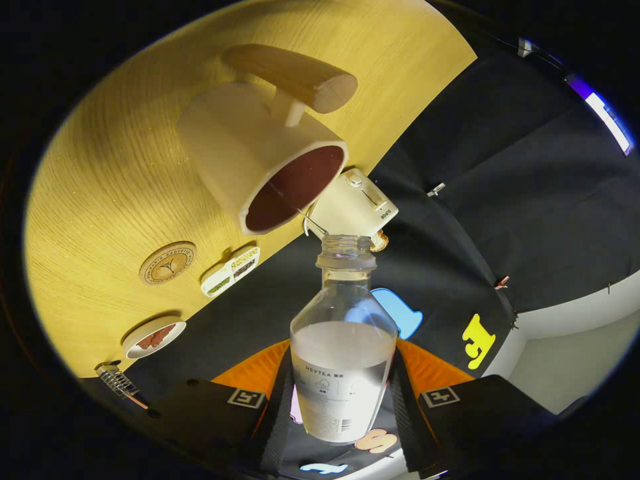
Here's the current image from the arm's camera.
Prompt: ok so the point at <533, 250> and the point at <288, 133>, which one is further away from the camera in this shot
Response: point at <533, 250>

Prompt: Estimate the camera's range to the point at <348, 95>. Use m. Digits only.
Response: 0.074

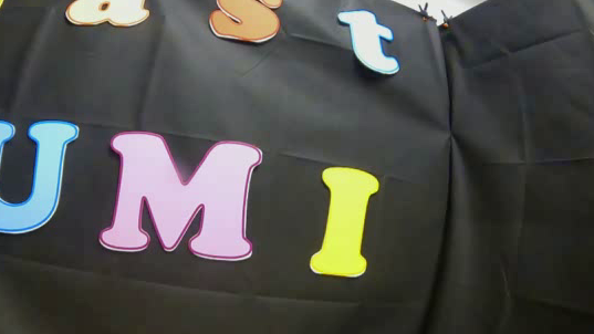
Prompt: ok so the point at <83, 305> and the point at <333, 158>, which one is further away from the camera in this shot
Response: point at <333, 158>

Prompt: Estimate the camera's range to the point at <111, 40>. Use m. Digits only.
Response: 0.798

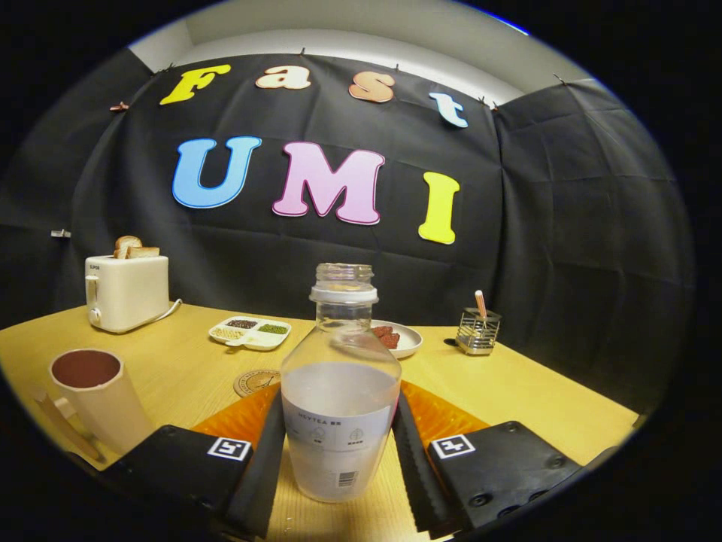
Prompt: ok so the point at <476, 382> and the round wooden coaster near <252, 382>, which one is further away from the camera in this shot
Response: point at <476, 382>

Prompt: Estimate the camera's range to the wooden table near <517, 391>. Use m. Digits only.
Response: 0.282

